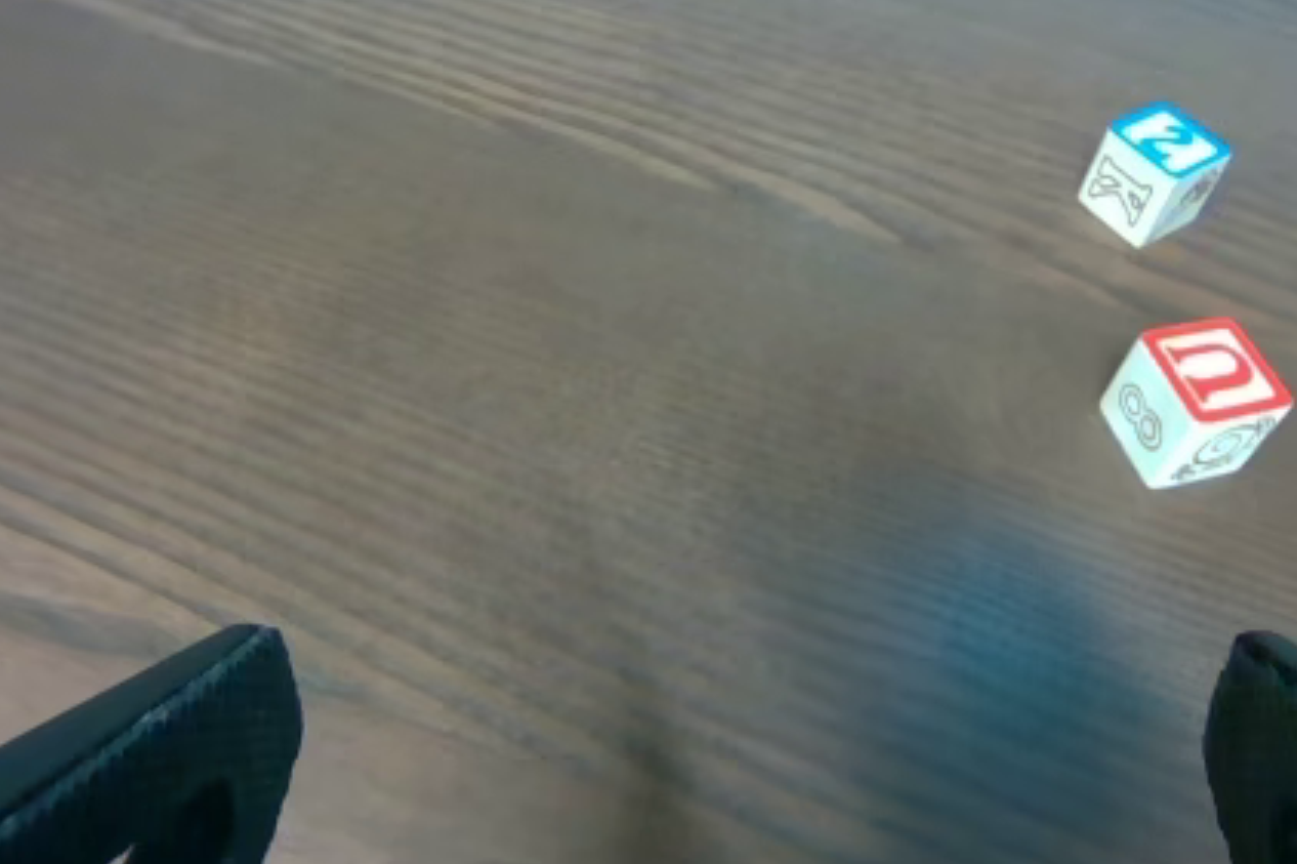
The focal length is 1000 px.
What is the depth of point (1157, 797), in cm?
21.1
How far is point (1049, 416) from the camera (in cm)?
27.5
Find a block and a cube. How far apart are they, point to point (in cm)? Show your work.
Block: pixel (1200, 401), depth ≈ 24.5 cm
Cube: pixel (1163, 158), depth ≈ 30.7 cm
Difference in the image plane ≈ 7.2 cm
Depth difference = 30.7 - 24.5 = 6.2 cm
Total distance = √(difference in the image plane² + depth difference²) = √(7.2² + 6.2²) = 9.5 cm
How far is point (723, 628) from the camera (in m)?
0.227
